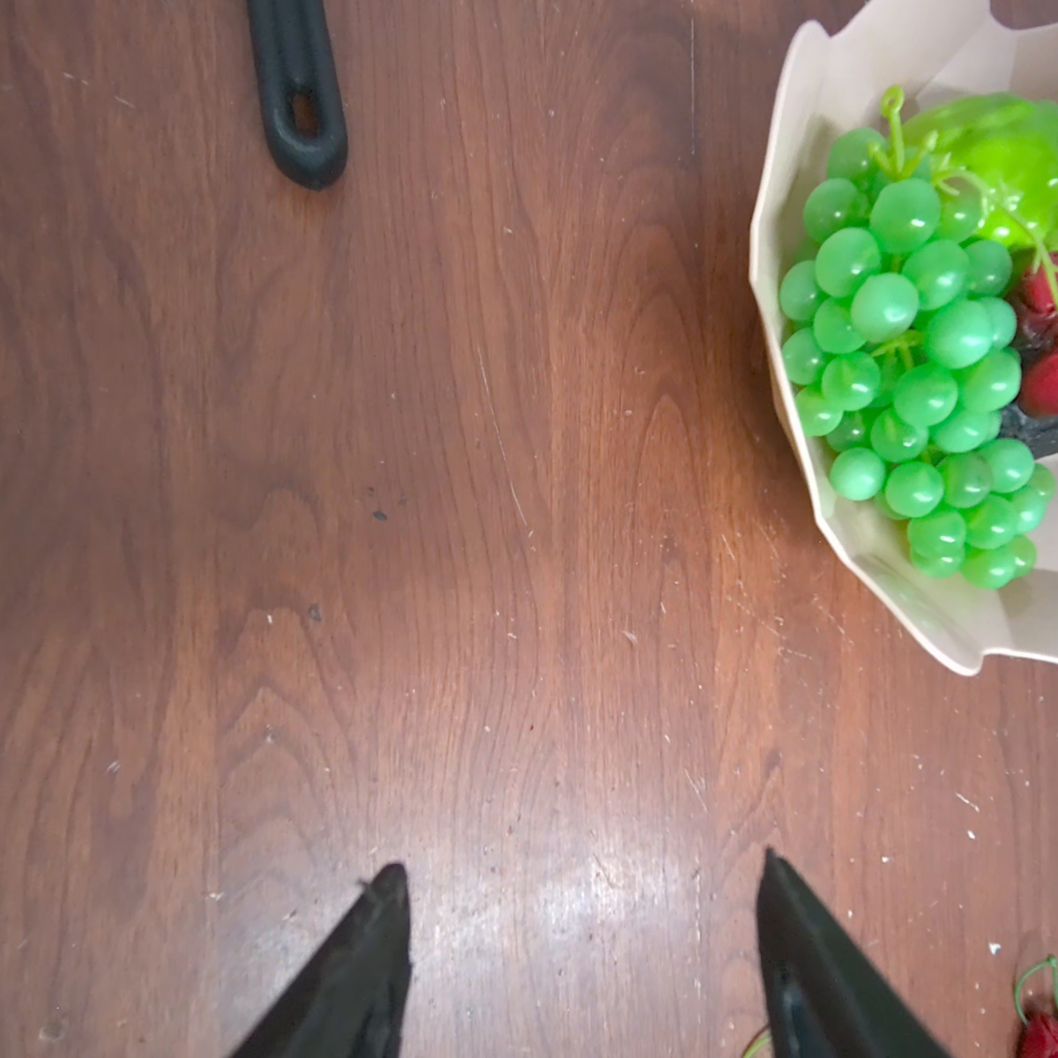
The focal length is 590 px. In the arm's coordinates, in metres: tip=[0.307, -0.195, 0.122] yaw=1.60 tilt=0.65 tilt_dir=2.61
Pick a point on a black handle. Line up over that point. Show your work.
Black handle: pixel (287, 49)
Where the gripper would land: (456, 741)
Offset right in the picture ≈ -0.053 m
Offset up in the picture ≈ 0.191 m
Picture right, in the arm's axes = (cos(yaw), sin(yaw)) = (cos(1.60), sin(1.60)) = (-0.029, 1.000)
Picture up, in the arm's axes = (-sin(yaw), cos(yaw)) = (-1.000, -0.029)
Move = offset right × picture right + offset up × picture up = -0.053 × (-0.029, 1.000) + 0.191 × (-1.000, -0.029) = (-0.189, -0.059) m
Target = tip + move = (0.307, -0.195) + (-0.189, -0.059) = (0.118, -0.254) m
Length of the move = √((-0.189)² + (-0.059)²) = 0.198 m
Lined up already (within 0.02 m)? 0.198 ≥ 0.02, so no
